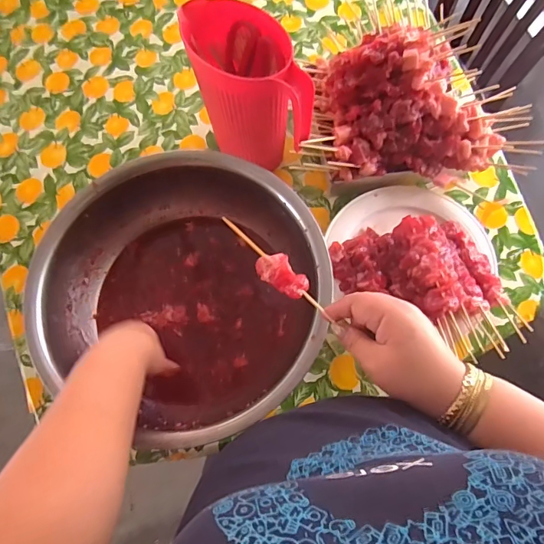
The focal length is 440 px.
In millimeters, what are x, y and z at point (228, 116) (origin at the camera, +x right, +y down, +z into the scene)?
(-61, -219, 624)

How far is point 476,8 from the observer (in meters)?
1.09

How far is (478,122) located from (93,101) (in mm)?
641

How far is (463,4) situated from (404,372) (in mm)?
1126

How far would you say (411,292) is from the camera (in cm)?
58.8

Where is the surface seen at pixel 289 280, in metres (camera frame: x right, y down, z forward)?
(0.017, 0.008, 0.443)

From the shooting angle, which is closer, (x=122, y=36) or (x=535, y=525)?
(x=535, y=525)

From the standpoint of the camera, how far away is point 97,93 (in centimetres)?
79.4

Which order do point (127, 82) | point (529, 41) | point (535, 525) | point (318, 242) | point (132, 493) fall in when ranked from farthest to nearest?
1. point (132, 493)
2. point (529, 41)
3. point (127, 82)
4. point (318, 242)
5. point (535, 525)

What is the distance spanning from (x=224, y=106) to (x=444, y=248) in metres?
0.36

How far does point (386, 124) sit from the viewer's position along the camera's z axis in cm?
63.2

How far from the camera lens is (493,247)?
0.65 metres

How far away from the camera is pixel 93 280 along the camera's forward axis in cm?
63.9

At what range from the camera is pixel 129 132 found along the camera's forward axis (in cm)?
76.6

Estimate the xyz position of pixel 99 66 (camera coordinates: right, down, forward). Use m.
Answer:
(-0.317, -0.379, 0.814)

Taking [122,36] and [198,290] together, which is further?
[122,36]

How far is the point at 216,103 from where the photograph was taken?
616 millimetres

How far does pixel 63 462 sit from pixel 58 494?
0.077 feet

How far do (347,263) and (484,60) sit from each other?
832 mm

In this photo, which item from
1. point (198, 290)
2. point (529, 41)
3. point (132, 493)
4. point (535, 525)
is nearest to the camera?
point (535, 525)

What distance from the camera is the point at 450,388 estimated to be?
35.6cm

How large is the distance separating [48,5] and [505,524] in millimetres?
1067

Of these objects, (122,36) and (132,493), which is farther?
(132,493)
